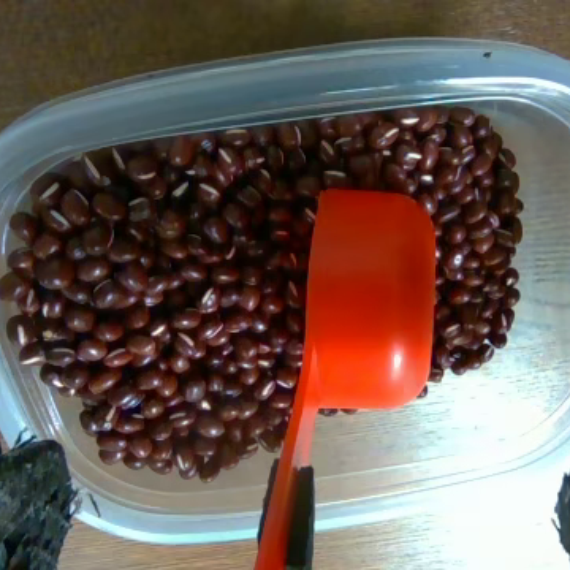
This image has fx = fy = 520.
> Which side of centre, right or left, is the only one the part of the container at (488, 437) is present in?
right
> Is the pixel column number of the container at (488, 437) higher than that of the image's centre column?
yes
